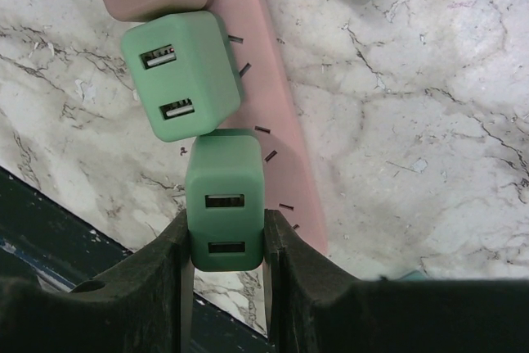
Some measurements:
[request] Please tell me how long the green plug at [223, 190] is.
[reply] 53mm
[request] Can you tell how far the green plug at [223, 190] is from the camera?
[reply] 112mm
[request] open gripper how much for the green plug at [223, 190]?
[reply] 25mm
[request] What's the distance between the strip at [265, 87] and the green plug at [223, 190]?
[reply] 65mm
